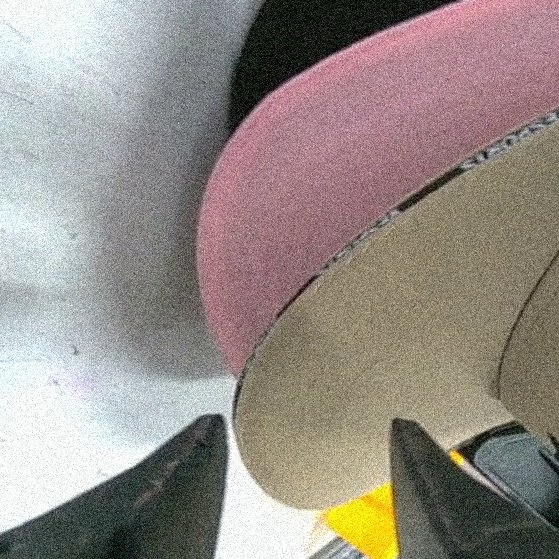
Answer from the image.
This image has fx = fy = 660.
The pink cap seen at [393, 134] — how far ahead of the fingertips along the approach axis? 1.9 in
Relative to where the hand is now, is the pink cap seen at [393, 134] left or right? Right
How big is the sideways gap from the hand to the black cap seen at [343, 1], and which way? Right by 0.3 in
